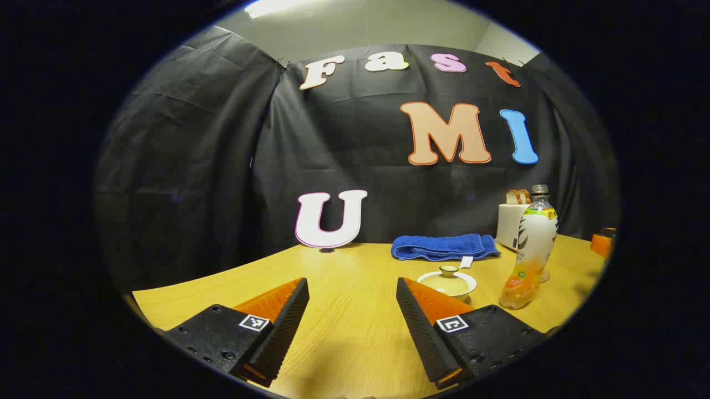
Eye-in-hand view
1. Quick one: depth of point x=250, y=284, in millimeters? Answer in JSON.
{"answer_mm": 297}
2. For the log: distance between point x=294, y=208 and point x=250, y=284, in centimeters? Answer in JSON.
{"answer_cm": 55.9}
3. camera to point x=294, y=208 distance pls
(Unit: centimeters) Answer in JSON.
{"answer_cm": 82.4}
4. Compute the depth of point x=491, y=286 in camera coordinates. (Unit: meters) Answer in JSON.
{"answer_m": 0.248}
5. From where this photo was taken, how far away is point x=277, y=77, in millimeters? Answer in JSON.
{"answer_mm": 787}
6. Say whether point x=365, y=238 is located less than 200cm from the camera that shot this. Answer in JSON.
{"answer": true}
